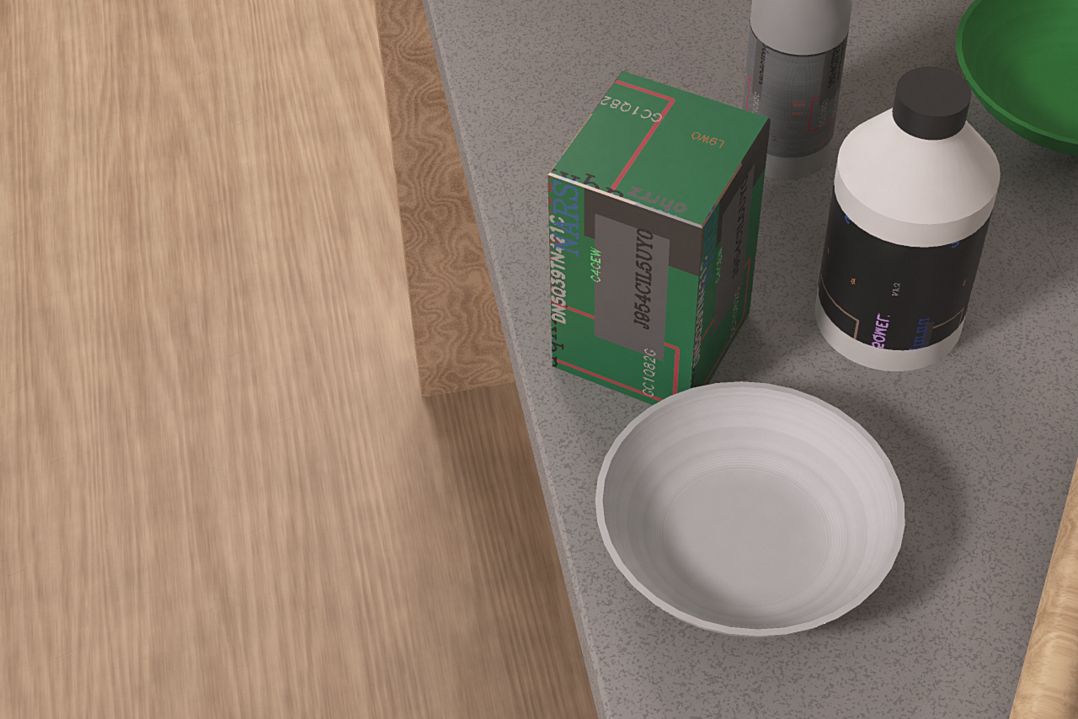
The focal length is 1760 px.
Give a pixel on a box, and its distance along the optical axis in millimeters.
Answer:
(653, 237), 704 millimeters

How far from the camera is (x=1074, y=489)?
0.730m

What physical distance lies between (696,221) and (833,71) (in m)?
0.180

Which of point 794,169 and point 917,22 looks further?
point 917,22

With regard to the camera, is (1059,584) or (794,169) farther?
(794,169)

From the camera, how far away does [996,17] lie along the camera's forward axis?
0.917m

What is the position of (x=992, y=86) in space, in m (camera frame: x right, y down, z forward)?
(0.233, -0.140, 0.902)

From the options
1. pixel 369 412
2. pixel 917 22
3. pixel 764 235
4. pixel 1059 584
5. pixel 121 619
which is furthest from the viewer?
pixel 369 412

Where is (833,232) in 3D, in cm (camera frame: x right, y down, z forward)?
(12.8, -5.5, 76.5)

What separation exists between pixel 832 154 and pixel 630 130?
0.199 meters

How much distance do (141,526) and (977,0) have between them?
3.227ft

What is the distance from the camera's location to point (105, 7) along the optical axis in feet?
6.860

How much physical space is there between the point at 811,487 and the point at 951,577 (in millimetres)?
69

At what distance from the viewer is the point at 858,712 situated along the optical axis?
0.688m

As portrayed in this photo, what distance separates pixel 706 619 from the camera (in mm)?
699

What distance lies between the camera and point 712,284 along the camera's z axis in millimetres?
733

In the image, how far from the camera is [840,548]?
72.9cm

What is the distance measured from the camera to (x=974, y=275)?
0.773m
